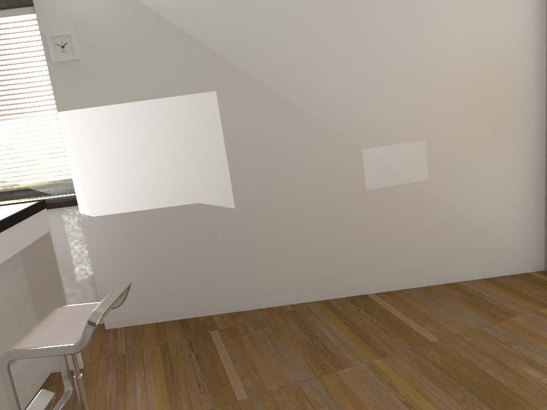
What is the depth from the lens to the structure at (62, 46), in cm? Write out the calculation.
Edges: (60, 32), (65, 60)
True size across the line of sight: about 19.3 cm
Apparent size = sqrt((65 - 60)^2 + (60 - 32)^2) = 28 px
Focal length: about 470 px
Depth = focal length * true size / apparent size = 470 * 19.3 / 28 = 324.0 cm
